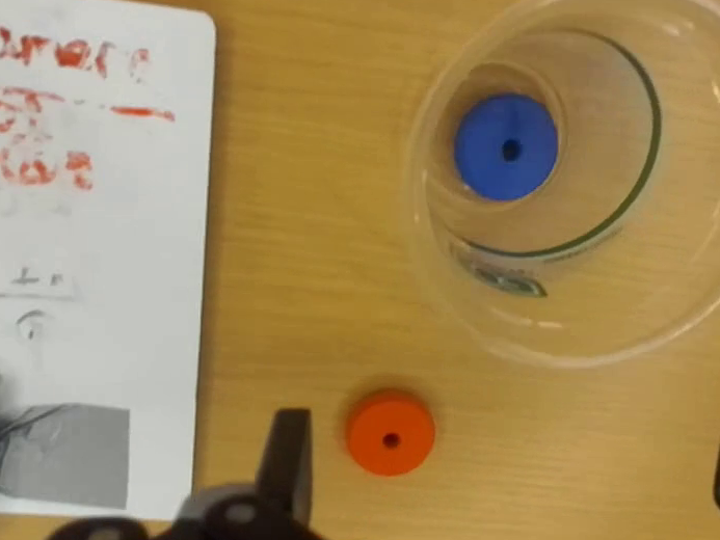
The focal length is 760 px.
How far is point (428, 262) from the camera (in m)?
0.294
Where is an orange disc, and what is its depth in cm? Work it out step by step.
Pixel: (392, 424)
Opposite edges: (346, 433), (434, 433)
Apparent size = 434 - 346 = 88 px
Actual size ≈ 3.6 cm
Depth = focal length × actual size / apparent size = 760 × 3.6 / 88 = 31.1 cm
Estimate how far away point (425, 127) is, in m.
0.275
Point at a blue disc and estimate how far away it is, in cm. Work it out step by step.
Pixel: (507, 143)
Opposite edges: (505, 95), (505, 200)
Apparent size = 200 - 95 = 105 px
Actual size ≈ 3.7 cm
Depth = focal length × actual size / apparent size = 760 × 3.7 / 105 = 26.8 cm
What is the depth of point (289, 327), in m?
0.298
